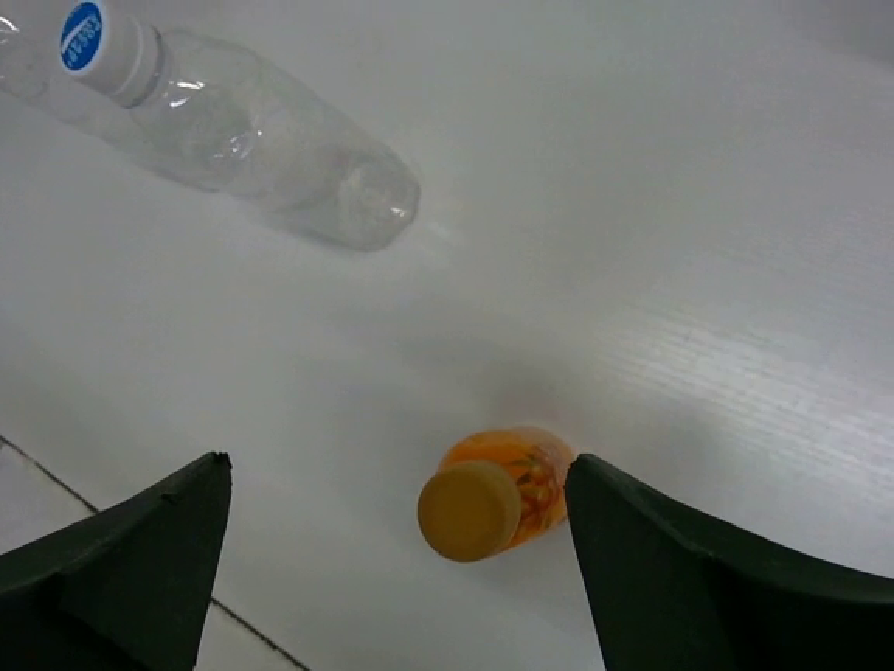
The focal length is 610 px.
The lateral offset of the orange bottle near (492, 497) from the gripper fingertips is 0.04 metres right.
The left/right displacement of the white cap near (109, 50) relative to the tool tip is 0.10 metres left.
The side-to-side move that centers the gripper on the blue-capped bottle near (230, 125) is 0.07 metres left.
The orange bottle near (492, 497) appears at a camera distance of 0.24 metres.
Looking down the gripper's axis, the fingertips are behind the white cap near (109, 50) by 0.15 metres.
